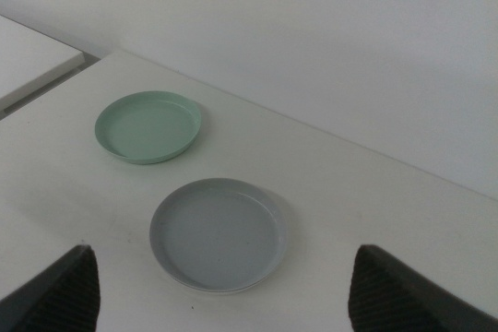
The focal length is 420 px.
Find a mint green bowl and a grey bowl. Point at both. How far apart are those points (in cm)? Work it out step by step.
Mint green bowl: pixel (148, 124), depth ~ 74.0 cm
Grey bowl: pixel (218, 229), depth ~ 57.8 cm
Offset in the image plane ~ 19.8 cm
Depth offset = 74.0 - 57.8 = 16.2 cm
Straight-line distance = sqrt(offset in the image plane**2 + depth offset**2) = sqrt(19.8**2 + 16.2**2) = 25.6 cm
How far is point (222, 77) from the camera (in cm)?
79.9
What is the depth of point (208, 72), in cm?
81.6
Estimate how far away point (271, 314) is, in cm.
50.3
